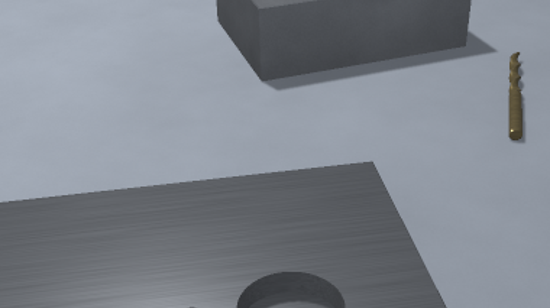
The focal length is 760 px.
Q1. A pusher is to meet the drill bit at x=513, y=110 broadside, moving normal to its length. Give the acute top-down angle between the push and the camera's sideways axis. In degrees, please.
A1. 15°

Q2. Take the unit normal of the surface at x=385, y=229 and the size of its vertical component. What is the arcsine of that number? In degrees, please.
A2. 90°

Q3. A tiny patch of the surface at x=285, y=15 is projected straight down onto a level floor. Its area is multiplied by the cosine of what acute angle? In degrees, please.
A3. 90°

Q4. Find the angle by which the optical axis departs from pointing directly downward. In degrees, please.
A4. 59°

